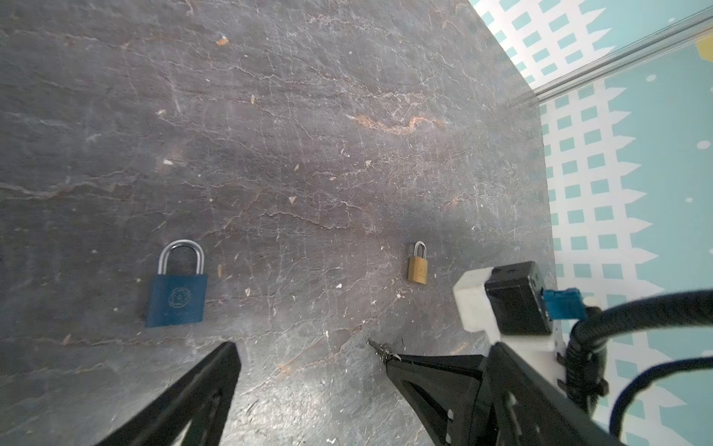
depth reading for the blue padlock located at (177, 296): 132mm
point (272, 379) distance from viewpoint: 165mm
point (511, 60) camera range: 623mm
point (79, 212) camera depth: 121mm
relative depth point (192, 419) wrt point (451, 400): -91mm
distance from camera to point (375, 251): 237mm
